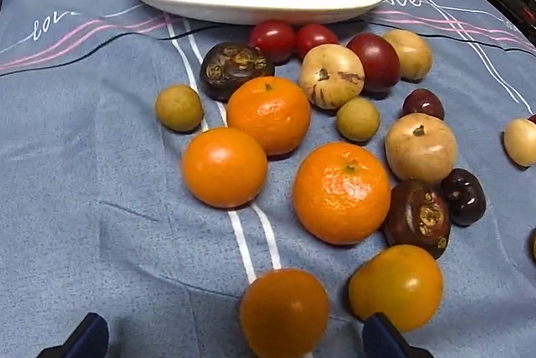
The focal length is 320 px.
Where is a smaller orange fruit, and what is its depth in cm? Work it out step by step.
Pixel: (284, 308)
Endpoints: (242, 331), (328, 296)
Size in the image = √((328 - 242)² + (331 - 296)²) = 93 px
Physical size ≈ 3.4 cm
Depth = focal length · physical size / size in the image = 320 · 3.4 / 93 = 11.7 cm
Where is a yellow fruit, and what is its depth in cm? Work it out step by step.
Pixel: (178, 107)
Endpoints: (155, 115), (201, 103)
Size in the image = √((201 - 155)² + (115 - 103)²) = 48 px
Physical size ≈ 2.6 cm
Depth = focal length · physical size / size in the image = 320 · 2.6 / 48 = 17.3 cm
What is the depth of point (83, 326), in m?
0.096
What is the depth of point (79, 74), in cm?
19.6
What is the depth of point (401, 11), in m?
0.245
